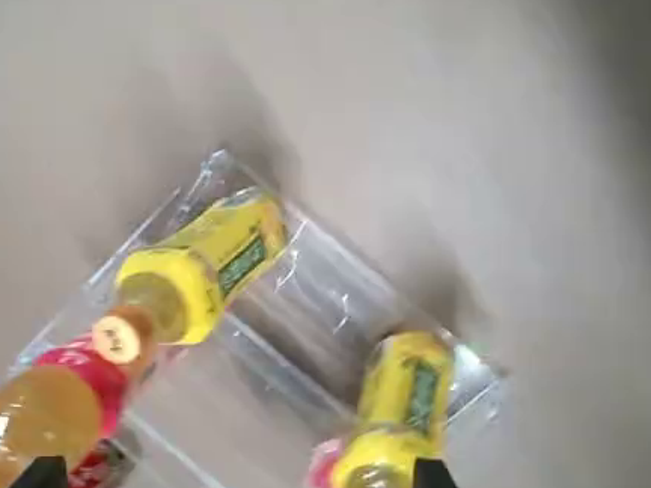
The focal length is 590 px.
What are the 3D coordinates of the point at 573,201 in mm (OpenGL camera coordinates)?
(179, 30, -441)

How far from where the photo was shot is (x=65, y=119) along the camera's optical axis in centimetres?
52.1

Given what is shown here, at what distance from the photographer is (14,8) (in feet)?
1.637

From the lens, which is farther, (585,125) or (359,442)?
(585,125)

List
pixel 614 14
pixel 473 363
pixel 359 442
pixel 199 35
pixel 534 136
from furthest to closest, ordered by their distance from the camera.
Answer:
pixel 473 363, pixel 199 35, pixel 534 136, pixel 614 14, pixel 359 442

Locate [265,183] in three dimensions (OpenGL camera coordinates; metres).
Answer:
(-0.051, 0.051, -0.493)

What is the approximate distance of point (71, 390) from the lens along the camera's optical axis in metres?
0.322

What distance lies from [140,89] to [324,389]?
1.033 ft

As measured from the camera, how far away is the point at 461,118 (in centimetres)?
44.1

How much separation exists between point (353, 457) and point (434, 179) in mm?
218

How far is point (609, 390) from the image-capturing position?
479mm

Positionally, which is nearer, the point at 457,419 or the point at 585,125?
the point at 585,125

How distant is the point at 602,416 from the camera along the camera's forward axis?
48.8 cm

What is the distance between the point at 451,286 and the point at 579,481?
8.22 inches

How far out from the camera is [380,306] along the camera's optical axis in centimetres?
50.4

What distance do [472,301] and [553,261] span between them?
69 millimetres

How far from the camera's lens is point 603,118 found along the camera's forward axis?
419 mm

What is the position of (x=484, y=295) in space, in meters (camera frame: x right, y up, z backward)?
(0.127, -0.042, -0.480)

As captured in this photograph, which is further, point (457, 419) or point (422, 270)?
point (457, 419)

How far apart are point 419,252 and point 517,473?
0.734 ft

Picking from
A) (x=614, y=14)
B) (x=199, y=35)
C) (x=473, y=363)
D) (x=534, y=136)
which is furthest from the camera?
(x=473, y=363)

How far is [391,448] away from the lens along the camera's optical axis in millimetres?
349

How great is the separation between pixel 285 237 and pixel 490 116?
185 mm
